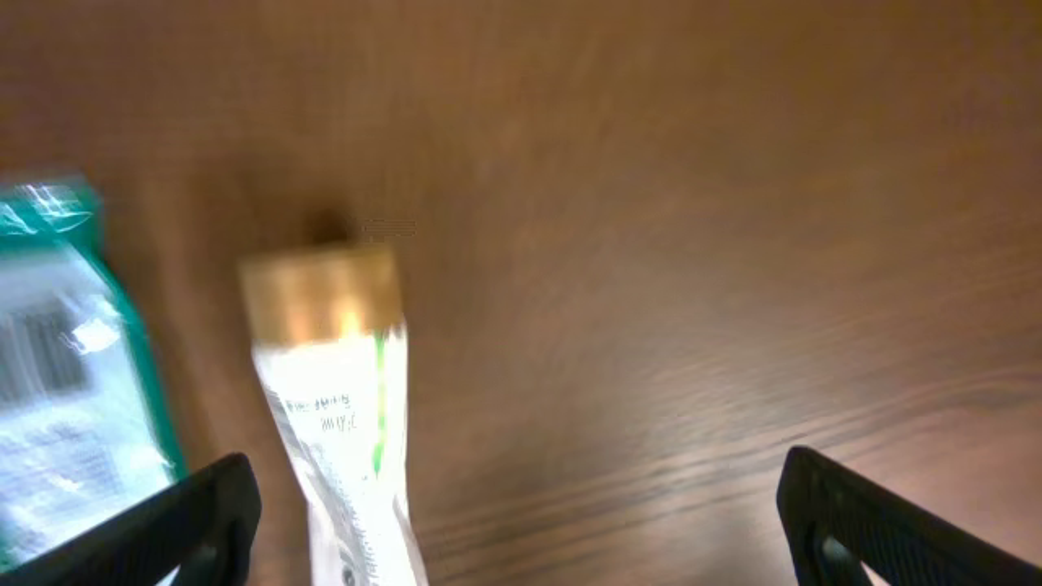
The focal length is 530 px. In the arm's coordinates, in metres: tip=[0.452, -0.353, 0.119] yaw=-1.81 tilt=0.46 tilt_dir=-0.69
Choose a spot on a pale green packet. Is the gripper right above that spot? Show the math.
Pale green packet: pixel (88, 445)
Spot straight below the gripper: (455, 363)
Offset right in the picture: about -0.122 m
Offset up in the picture: about -0.022 m
Picture right, in the arm's axes = (cos(yaw), sin(yaw)) = (cos(-1.81), sin(-1.81)) = (-0.237, -0.972)
Picture up, in the arm's axes = (-sin(yaw), cos(yaw)) = (0.972, -0.237)
Move = offset right * picture right + offset up * picture up = -0.122 * (-0.237, -0.972) + (-0.022) * (0.972, -0.237) = (0.008, 0.124) m
Target = tip + move = (0.452, -0.353) + (0.008, 0.124) = (0.460, -0.229) m
Distance to move = sqrt(0.008^2 + 0.124^2) = 0.124 m
Lined up (within 0.02 m)? 0.124 >= 0.02, so no
